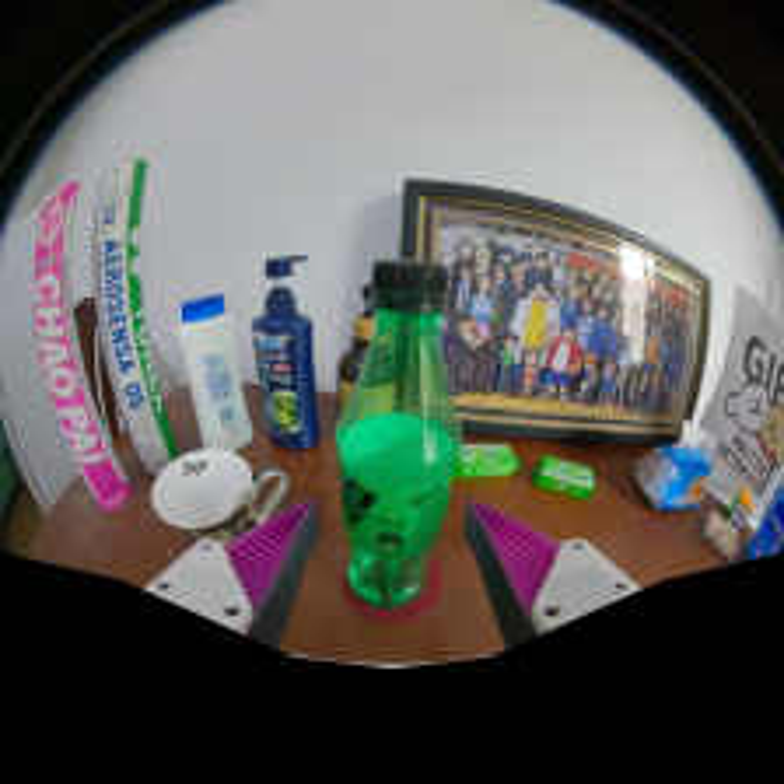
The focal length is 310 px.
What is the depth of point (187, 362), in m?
0.294
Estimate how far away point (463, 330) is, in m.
0.404
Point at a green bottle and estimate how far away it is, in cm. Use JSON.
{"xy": [397, 435], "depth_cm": 12.5}
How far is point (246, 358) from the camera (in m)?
0.539
